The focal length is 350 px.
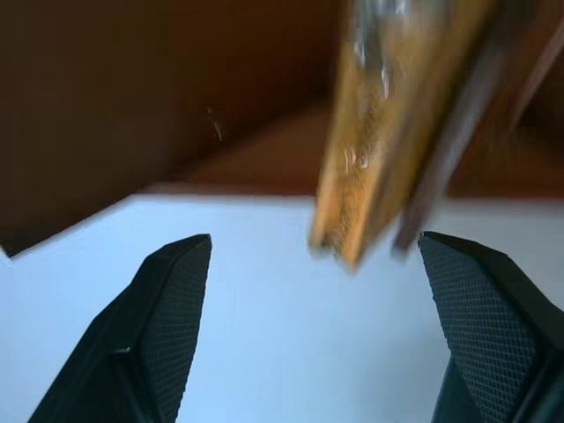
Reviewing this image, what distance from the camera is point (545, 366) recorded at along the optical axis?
0.195 ft

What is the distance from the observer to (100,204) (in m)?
0.180

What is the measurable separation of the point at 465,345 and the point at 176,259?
0.235 ft

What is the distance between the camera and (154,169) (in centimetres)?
19.6

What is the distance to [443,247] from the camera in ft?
0.308

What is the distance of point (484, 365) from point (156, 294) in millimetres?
71

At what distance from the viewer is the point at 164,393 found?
0.071 meters

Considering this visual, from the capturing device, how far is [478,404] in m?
0.078

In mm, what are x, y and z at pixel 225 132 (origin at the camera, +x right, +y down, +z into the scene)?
(-37, -52, 224)

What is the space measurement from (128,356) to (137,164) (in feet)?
0.474

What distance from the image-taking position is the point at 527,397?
0.063m

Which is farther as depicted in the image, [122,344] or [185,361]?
[185,361]

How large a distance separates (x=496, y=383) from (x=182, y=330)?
0.224 feet

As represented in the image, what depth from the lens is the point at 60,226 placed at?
169mm

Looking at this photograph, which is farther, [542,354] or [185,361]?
[185,361]

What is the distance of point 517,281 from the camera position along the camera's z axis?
0.237 ft

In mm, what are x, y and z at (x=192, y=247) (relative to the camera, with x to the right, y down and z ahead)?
(-23, 9, 91)

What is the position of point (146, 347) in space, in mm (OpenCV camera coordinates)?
(-25, 25, 63)

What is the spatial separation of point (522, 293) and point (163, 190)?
0.188 metres
